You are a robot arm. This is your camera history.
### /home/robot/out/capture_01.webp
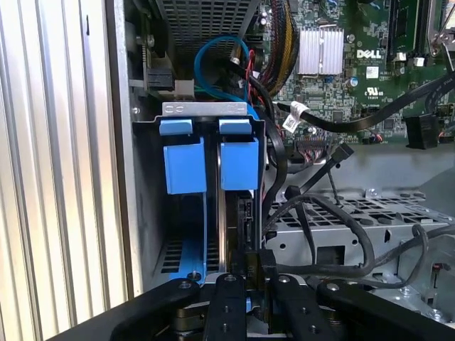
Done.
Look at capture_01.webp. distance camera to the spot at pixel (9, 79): 27 centimetres.
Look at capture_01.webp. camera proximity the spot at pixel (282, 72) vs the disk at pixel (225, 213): The disk at pixel (225, 213).
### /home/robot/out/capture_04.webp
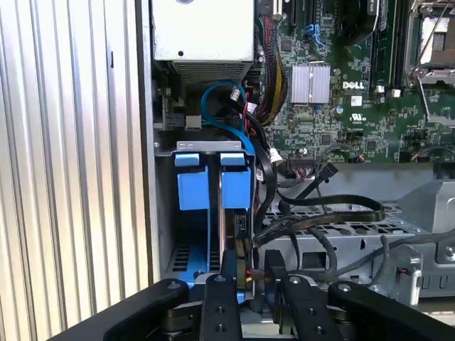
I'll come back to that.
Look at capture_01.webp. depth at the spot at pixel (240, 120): 15 centimetres.
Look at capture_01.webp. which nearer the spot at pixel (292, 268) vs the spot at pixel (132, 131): The spot at pixel (132, 131).
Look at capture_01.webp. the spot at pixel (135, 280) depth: 15 centimetres.
